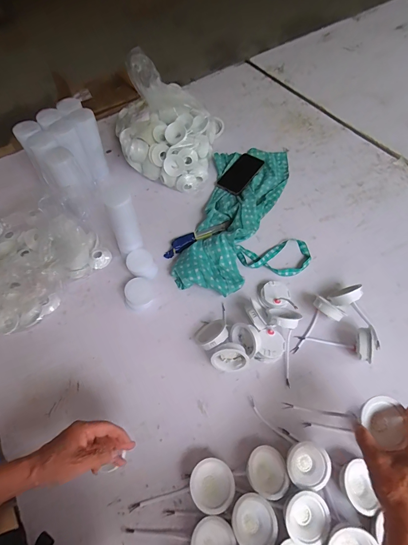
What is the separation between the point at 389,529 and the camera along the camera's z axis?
340mm

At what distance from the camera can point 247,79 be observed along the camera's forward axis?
117.7 cm

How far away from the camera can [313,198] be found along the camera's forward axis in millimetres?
857

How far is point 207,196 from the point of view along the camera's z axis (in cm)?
86.3

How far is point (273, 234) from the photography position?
791 mm

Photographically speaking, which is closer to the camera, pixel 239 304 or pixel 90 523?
pixel 90 523

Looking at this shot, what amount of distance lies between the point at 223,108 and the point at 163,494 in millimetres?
1103

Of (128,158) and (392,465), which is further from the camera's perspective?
(128,158)

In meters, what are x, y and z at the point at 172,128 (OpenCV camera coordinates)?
(-0.087, -0.397, 0.826)

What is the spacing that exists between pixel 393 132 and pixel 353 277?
65.2cm

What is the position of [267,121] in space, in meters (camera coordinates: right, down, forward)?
(0.218, -0.520, 1.043)

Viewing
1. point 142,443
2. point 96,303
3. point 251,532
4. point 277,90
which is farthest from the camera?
point 277,90

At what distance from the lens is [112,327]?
65.3 cm

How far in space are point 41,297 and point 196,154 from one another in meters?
0.541

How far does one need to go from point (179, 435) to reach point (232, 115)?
3.222 ft

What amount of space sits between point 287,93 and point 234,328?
3.187 feet

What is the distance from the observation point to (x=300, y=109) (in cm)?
108.0

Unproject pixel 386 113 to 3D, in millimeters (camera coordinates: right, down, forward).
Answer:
(645, -564, 1093)

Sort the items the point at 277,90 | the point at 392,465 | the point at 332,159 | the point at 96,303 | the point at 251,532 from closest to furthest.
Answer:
the point at 392,465 < the point at 251,532 < the point at 96,303 < the point at 332,159 < the point at 277,90

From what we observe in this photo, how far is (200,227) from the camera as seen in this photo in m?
0.786

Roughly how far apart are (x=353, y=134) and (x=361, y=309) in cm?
64.0

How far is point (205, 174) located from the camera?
862mm

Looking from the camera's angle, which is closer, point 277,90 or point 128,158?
point 128,158
